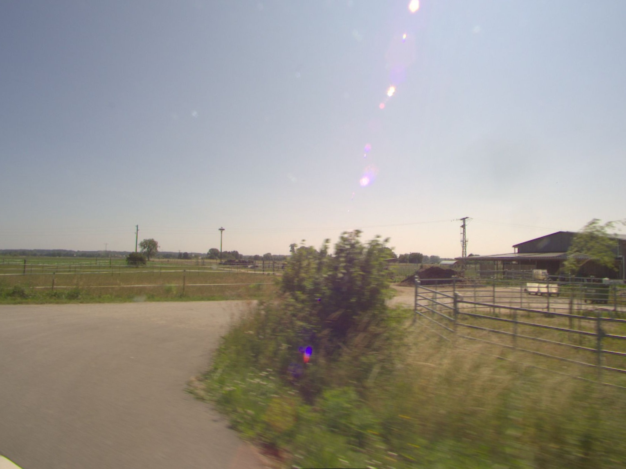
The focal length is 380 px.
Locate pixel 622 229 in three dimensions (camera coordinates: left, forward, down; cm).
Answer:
(-981, 1166, -16)

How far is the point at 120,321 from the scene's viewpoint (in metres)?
9.32

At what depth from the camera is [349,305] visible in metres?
5.84

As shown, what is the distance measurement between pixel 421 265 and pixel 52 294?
108ft

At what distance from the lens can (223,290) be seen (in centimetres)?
2467

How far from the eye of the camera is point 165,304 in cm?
1366

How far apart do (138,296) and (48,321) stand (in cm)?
886

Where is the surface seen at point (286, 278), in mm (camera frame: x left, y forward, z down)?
(525, 7952, 869)

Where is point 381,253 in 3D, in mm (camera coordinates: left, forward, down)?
(-1186, 6516, 322)

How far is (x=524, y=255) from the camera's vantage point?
175ft

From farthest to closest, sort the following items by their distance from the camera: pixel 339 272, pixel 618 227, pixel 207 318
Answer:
pixel 618 227
pixel 207 318
pixel 339 272

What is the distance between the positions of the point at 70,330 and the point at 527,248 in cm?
6329

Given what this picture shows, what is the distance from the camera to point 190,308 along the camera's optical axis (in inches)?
509

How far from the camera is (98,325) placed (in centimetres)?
847

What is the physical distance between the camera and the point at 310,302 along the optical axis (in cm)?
594

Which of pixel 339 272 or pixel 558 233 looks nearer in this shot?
pixel 339 272

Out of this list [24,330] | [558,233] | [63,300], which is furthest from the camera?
[558,233]

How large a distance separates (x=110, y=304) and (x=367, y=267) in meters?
10.4

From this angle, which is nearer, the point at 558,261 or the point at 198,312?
the point at 198,312

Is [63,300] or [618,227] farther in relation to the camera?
[63,300]

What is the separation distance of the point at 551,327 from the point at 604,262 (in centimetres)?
400

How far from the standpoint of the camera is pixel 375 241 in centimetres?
623

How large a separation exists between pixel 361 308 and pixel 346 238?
1084 millimetres
